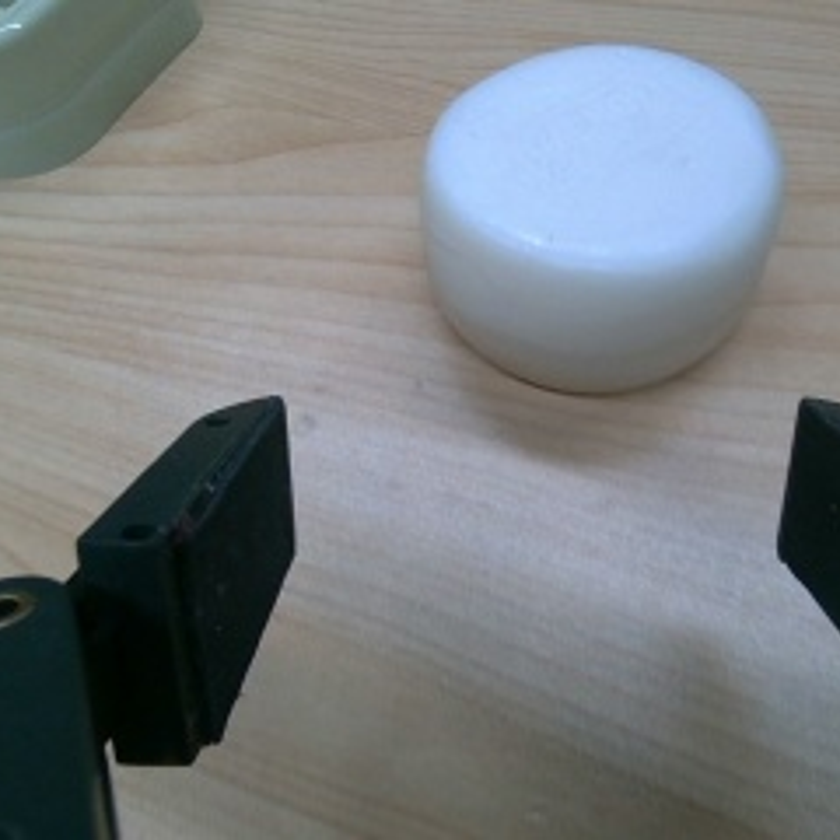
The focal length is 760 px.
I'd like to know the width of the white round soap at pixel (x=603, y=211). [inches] 2.3
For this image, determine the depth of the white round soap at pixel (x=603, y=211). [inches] 4.8
